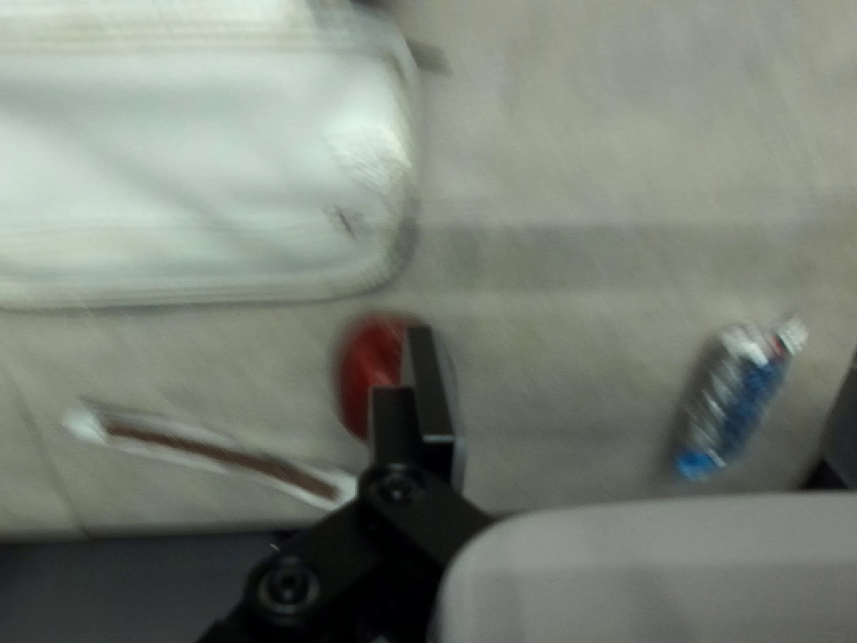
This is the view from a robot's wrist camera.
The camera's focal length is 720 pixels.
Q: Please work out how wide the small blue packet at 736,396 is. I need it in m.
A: Approx. 0.047 metres.
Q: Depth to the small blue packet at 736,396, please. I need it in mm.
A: Approx. 481 millimetres.
